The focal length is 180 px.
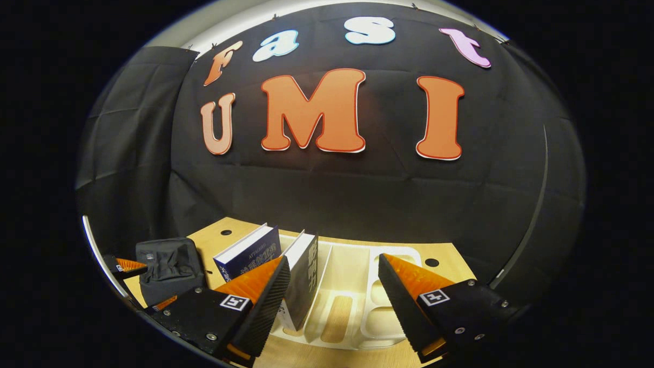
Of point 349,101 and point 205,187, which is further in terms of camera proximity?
point 205,187

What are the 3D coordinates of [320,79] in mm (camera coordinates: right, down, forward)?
(-20, -362, 436)

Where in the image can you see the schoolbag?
[169, 266]

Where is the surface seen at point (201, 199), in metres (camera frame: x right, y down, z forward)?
(-0.750, 0.098, 0.834)

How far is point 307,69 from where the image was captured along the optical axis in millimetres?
439

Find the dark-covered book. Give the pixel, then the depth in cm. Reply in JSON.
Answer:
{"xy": [304, 280], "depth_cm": 26.2}

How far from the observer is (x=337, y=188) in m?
0.558

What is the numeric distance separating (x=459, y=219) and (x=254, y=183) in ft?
2.655

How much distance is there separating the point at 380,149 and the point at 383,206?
20.5 centimetres

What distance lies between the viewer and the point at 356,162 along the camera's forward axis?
504mm

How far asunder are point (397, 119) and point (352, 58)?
10.37 inches

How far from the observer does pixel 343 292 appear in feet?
1.203

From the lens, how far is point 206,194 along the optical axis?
805 millimetres

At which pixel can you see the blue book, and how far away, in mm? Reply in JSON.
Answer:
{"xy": [248, 255], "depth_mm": 228}

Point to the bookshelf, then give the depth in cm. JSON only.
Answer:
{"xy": [358, 307], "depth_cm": 30.6}

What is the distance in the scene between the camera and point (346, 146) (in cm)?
48.7

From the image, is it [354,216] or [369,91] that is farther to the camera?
[354,216]

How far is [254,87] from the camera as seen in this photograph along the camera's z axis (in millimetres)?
510

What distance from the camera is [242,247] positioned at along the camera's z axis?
0.227 metres

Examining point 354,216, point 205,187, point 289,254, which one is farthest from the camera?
point 205,187

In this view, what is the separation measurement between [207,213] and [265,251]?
862 millimetres
